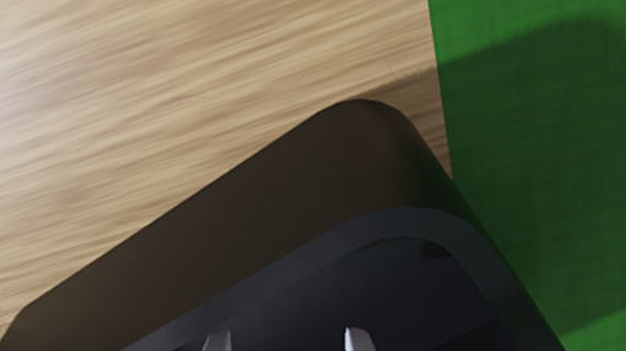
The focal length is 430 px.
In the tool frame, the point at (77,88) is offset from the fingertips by 5.4 cm to the left, 6.2 cm up and 2.4 cm forward.
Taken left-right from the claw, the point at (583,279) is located 9.8 cm to the right.
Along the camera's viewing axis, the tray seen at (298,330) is 14.7 cm out.
